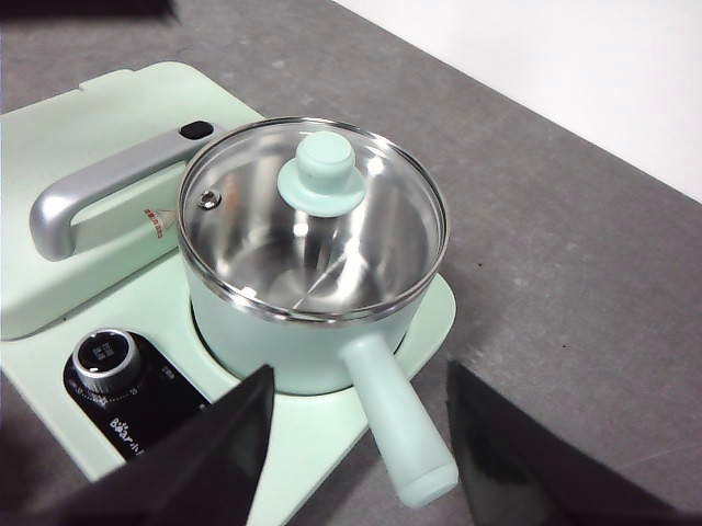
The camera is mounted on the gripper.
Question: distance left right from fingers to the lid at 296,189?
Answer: Close to 1.4 in left.

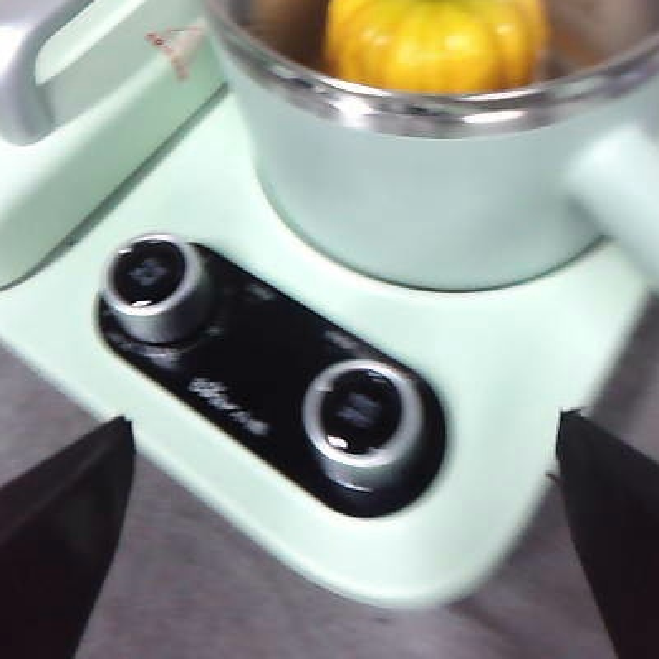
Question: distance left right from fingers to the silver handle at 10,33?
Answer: Close to 4.3 in left.

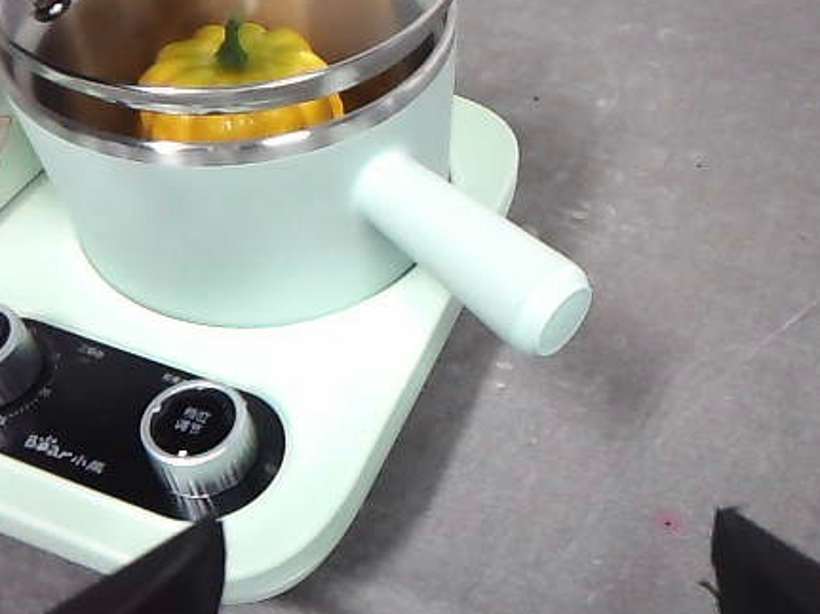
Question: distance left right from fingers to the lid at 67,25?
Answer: Close to 5.7 in left.

